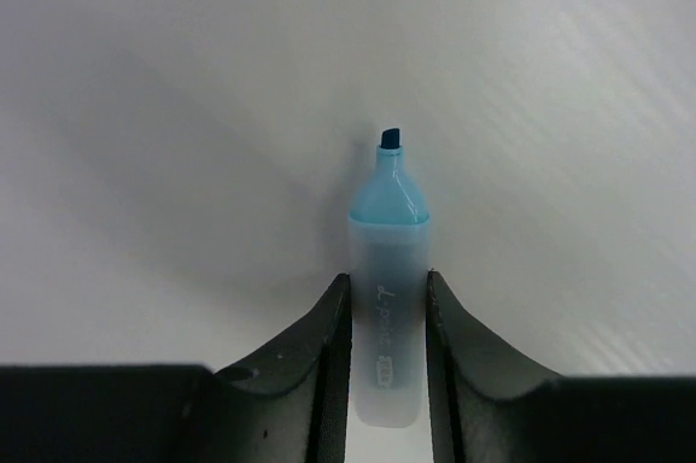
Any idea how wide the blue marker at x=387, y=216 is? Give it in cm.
2.2cm.
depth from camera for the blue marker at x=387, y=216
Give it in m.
0.127m.
